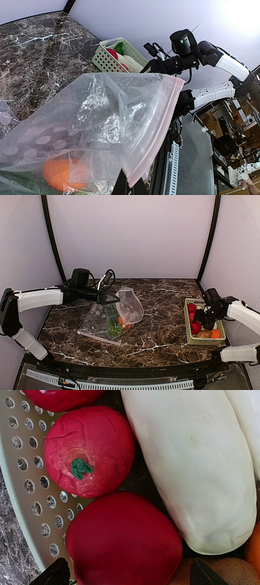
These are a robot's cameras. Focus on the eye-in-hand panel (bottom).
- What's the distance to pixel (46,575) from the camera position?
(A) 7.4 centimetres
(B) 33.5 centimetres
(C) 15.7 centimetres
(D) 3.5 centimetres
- A
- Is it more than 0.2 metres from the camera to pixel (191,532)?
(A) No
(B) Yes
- A
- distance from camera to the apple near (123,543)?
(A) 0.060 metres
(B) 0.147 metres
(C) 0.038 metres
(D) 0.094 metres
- D
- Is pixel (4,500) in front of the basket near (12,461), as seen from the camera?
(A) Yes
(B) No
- B
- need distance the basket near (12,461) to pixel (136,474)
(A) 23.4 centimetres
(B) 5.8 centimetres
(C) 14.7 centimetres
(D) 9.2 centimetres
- D
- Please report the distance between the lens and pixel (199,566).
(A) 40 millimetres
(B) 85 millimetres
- B
